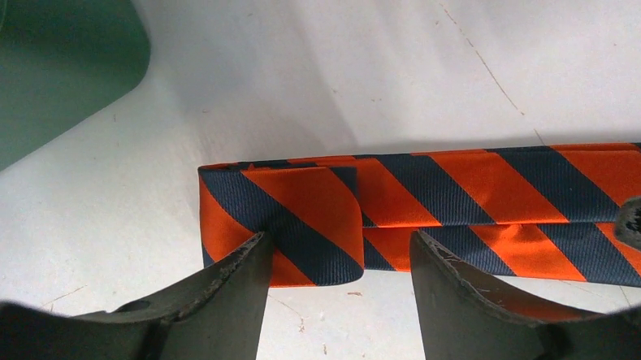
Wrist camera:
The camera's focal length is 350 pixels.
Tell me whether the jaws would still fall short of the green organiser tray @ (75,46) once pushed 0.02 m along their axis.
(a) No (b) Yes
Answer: b
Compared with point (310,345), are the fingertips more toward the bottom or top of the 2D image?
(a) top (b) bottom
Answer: a
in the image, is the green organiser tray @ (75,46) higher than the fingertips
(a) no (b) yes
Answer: b
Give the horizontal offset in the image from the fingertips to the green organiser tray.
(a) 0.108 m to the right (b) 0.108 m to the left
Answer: b
